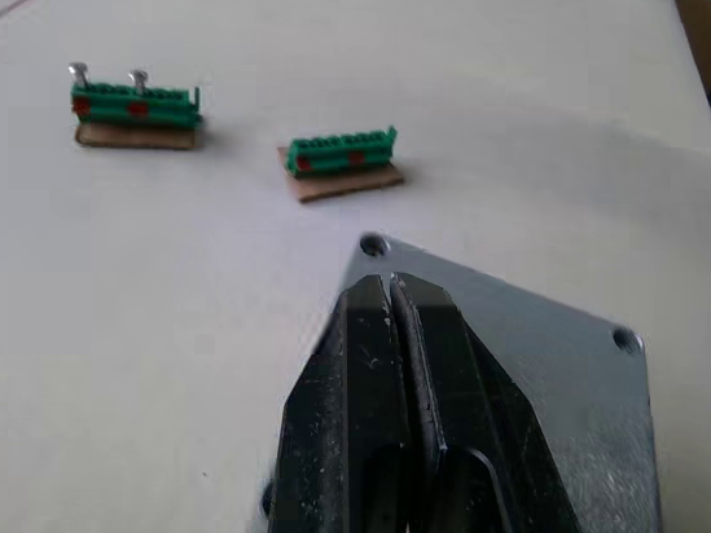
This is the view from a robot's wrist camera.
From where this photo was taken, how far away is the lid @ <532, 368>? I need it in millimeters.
Roughly 114 mm from the viewpoint.
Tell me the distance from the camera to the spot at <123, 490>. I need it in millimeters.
It's about 132 mm away.
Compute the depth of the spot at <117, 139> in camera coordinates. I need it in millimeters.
Approximately 200 mm.
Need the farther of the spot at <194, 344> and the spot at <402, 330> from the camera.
The spot at <194, 344> sits farther back.
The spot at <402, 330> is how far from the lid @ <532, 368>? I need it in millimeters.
About 47 mm.
